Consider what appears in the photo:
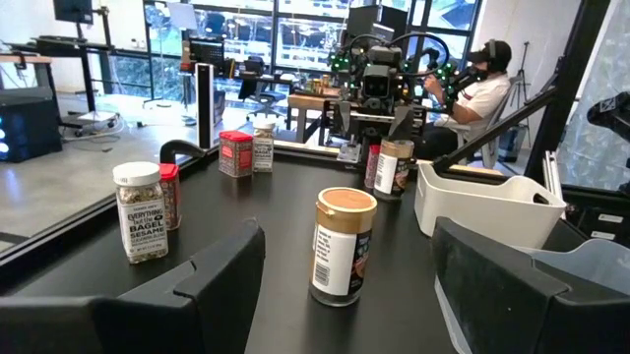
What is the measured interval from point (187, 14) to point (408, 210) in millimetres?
3993

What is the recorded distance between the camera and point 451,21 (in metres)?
3.477

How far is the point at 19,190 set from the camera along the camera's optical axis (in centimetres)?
223.4

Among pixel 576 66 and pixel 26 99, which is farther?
pixel 26 99

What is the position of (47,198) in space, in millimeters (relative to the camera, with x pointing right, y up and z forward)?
(-1858, -122, 2167)

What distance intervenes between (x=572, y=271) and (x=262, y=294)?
1.153ft

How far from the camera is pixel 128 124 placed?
151.76 inches

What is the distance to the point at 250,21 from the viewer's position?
3.667m

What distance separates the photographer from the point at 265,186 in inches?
21.74

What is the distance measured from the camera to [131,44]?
12.740 ft

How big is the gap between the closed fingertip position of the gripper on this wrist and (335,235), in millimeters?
204

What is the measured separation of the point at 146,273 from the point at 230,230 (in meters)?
0.115

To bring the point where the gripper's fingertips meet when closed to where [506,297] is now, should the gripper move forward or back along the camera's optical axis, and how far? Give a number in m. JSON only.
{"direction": "back", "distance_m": 0.040}

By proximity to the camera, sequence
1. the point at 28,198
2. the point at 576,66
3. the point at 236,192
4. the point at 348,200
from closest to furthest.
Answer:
the point at 348,200 → the point at 236,192 → the point at 576,66 → the point at 28,198

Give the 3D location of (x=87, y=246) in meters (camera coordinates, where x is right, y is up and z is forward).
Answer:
(-0.270, -0.077, 0.368)

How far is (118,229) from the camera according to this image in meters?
0.409

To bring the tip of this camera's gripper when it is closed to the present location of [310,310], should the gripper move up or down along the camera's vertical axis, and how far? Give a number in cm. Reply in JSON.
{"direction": "down", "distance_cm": 10.6}

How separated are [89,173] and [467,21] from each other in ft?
13.071

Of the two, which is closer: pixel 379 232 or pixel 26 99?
pixel 379 232

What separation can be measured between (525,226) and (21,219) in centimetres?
255.0

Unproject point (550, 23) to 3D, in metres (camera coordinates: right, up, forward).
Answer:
(2.315, 1.567, 3.138)

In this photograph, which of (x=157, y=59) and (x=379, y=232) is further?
(x=157, y=59)

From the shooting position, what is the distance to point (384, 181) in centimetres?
58.0

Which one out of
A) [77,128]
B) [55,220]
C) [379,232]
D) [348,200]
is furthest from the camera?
[77,128]

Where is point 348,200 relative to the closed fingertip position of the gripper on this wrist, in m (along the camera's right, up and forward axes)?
(0.021, -0.001, 0.217)

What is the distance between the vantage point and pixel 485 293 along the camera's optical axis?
77 mm

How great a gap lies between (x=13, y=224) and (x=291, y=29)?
3090mm
